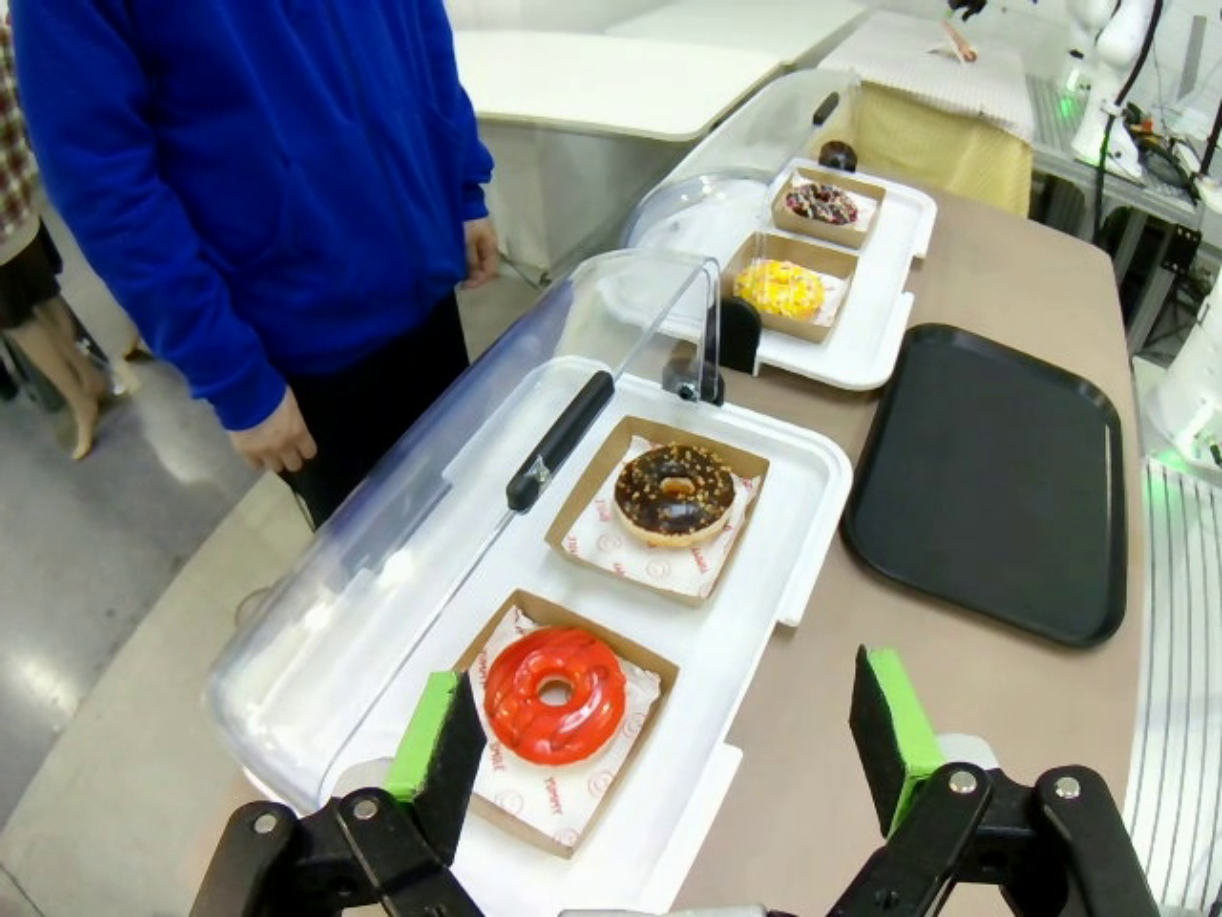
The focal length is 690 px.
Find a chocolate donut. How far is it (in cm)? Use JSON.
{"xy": [676, 488], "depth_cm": 53.6}
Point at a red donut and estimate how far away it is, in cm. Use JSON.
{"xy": [548, 734], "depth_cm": 39.9}
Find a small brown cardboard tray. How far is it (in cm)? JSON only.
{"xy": [545, 612], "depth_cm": 46.8}
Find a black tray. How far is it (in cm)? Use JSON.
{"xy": [986, 505], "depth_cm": 54.6}
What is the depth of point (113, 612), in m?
1.51
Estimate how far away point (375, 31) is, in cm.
56.9
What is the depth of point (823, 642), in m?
0.47
